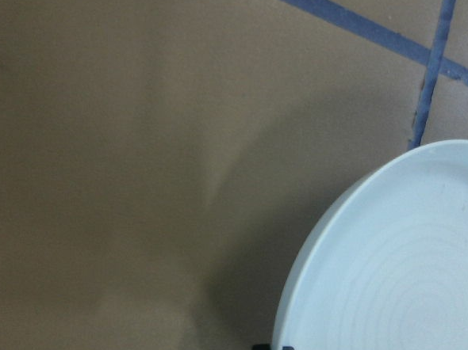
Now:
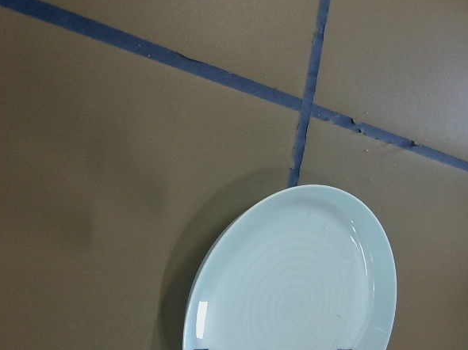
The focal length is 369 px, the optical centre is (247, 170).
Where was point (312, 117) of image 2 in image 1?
[440, 74]
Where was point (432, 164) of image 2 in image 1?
out of view
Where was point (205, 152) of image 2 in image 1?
[310, 115]
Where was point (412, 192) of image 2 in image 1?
out of view
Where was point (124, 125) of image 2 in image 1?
[212, 74]
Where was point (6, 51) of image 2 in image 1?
out of view
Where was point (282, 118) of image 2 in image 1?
[405, 74]
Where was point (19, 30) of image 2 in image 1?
out of view
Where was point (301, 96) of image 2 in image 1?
[430, 45]
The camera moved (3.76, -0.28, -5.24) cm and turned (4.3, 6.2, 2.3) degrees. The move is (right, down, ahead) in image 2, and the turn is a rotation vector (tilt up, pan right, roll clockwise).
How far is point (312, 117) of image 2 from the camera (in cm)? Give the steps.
Same point in image 1: (440, 74)
Lens distortion: small
Without the rotation = (440, 74) rotated by (-4.3, -6.2, -2.3) degrees = (386, 101)
Shift in x = 386 - 312 = 74 px
Pixels from centre = 386 - 247 = 139 px
Depth = (focal length · move right - pixels from centre · move ahead) / shift = (369 · 3.76 - 139 · (-5.24)) / 74 = (1387.44 - (-728.36)) / 74 = 2115.8 / 74 = 28.6 cm
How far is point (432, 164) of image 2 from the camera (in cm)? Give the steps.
Same point in image 1: out of view, so can't triangulate
Depth ≈ 35.9 cm
